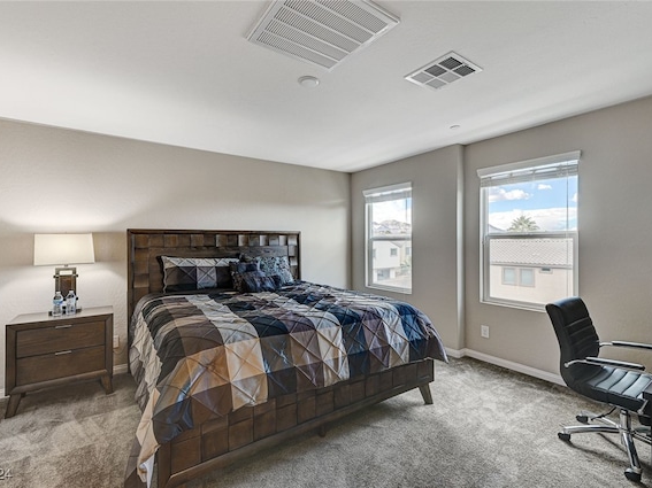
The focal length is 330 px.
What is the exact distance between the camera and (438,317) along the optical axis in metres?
4.06

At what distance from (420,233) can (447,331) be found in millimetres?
1236

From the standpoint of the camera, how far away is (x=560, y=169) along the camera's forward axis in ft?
10.4

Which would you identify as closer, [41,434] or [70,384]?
[41,434]

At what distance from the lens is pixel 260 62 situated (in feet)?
6.72

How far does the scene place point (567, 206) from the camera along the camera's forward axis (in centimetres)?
314

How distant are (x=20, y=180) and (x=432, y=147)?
428cm

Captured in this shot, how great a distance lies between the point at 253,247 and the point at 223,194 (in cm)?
77

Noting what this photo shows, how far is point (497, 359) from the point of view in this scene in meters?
3.63

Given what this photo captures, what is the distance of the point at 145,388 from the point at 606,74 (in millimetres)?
3674

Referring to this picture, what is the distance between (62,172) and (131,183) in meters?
0.59

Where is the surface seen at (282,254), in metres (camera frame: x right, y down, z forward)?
(-0.60, 0.14, 4.45)

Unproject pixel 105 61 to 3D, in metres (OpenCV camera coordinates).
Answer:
(-1.37, -1.13, 1.98)

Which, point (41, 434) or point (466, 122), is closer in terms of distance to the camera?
point (41, 434)

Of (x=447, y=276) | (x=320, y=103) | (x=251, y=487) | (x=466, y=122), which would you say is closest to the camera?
(x=251, y=487)

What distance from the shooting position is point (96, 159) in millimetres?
3265

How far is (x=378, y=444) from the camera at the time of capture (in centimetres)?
218

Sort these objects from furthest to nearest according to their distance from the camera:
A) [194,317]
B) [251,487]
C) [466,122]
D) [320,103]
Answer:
[466,122] > [320,103] > [194,317] > [251,487]

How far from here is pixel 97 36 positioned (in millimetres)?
1735

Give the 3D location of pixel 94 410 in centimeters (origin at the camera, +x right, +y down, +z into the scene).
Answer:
(-184, 133, 254)

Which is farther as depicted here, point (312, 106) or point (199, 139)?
point (199, 139)

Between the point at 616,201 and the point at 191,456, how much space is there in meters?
3.63

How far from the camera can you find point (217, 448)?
1.77m
